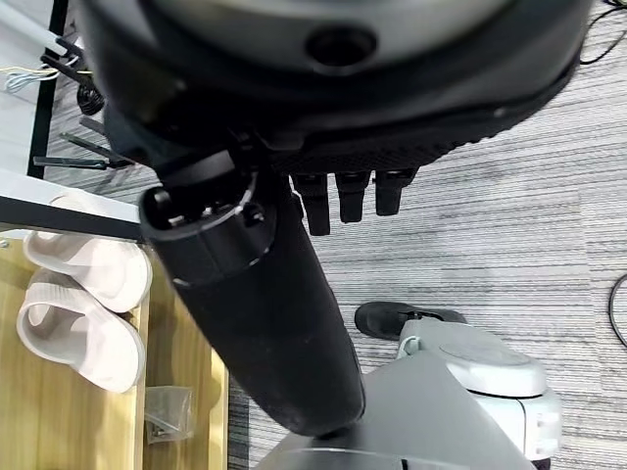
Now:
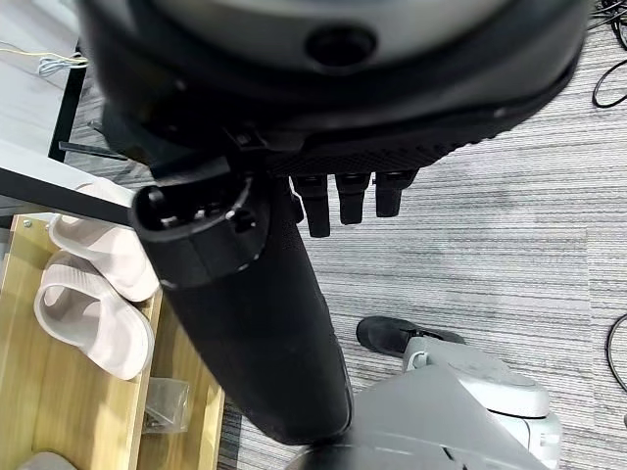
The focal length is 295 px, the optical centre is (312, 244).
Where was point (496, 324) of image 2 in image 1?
[494, 298]
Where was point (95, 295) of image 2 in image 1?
[79, 310]
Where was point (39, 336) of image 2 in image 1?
[30, 359]
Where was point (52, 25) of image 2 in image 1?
[15, 38]
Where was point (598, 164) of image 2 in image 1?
[586, 124]
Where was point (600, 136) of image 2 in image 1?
[586, 94]
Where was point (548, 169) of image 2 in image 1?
[534, 134]
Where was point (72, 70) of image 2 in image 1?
[42, 83]
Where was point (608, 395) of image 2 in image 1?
[614, 357]
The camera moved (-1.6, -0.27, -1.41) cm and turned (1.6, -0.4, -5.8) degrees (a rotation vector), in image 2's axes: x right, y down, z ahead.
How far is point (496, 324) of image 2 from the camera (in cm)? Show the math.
Same point in image 1: (494, 298)
Lens distortion: small
With the camera's turn undone = (494, 298) rotated by (-1.6, 0.4, 5.8) degrees = (491, 325)
Parallax in x = 491 − 496 = -5 px, too small to triangulate
Estimated depth ≈ 52.7 cm
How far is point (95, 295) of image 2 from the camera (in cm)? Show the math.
Same point in image 1: (79, 310)
Lens distortion: small
With the camera's turn undone = (79, 310) rotated by (-1.6, 0.4, 5.8) degrees = (75, 294)
Parallax in x = 75 − 95 = -20 px
Pixels from centre = 75 − 312 = -237 px
Depth = (focal length × move right − pixels from centre × move ahead) ÷ parallax = (295 × (-1.6) − (-237) × (-1.41)) ÷ (-20) = (-472 − 334.17) ÷ (-20) = -806.17 ÷ (-20) = 40.3 cm
